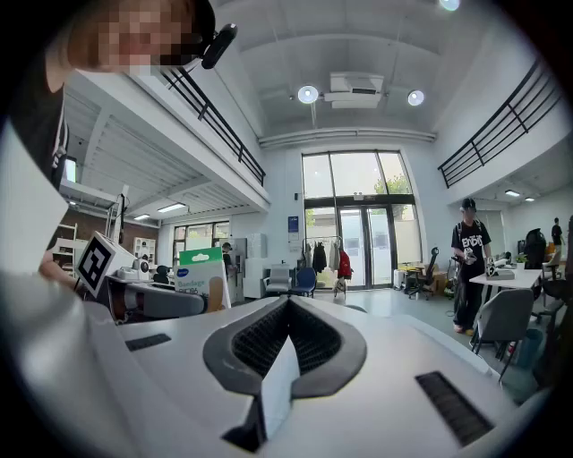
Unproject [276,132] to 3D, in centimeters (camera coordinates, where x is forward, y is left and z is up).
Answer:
(432.7, 46.4, 355.2)

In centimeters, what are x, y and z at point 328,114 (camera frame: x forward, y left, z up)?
(385.5, -140.0, 408.4)

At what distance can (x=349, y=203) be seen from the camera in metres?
3.904

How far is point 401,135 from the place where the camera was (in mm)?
3317

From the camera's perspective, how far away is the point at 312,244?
3.710m

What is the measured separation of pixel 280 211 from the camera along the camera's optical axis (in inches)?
156.85

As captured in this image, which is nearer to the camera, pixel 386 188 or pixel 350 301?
pixel 350 301

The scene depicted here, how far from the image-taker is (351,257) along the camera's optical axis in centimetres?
371.9

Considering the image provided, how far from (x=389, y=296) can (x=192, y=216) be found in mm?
7004

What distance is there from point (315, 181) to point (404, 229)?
3.224 metres

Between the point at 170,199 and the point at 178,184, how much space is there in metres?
0.684

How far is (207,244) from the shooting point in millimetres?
4646

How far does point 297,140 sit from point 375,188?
3010mm

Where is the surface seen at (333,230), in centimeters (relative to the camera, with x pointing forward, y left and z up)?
(387.6, -132.2, -3.1)

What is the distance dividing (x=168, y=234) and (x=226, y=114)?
5.504m

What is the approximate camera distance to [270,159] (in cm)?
438.8

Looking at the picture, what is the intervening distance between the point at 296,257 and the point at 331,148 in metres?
3.867

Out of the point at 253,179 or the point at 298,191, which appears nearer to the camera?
the point at 253,179

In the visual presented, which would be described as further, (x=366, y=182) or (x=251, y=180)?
(x=366, y=182)

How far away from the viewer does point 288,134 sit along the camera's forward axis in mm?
3938

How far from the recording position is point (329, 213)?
13.061 ft
